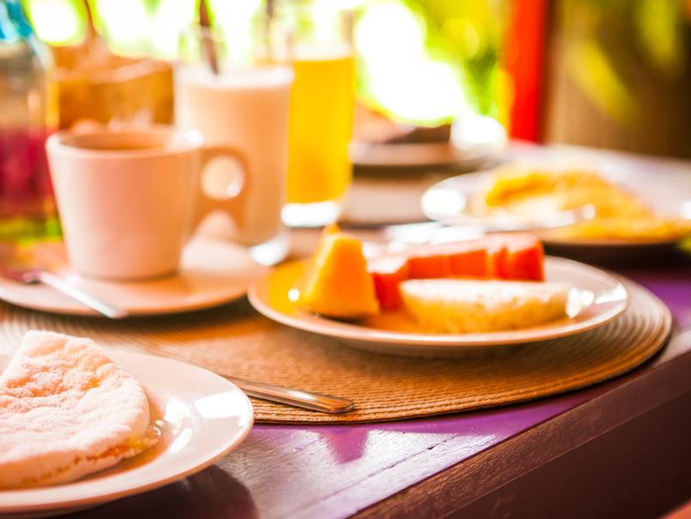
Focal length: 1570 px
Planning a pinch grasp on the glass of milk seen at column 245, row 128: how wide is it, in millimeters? 72mm, roughly.
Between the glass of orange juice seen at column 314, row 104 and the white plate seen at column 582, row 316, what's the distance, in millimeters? Roughly 330mm.
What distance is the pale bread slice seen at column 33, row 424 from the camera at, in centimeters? It's roughly 65.7cm from the lens.
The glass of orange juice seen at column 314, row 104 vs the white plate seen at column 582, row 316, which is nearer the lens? The white plate is closest.
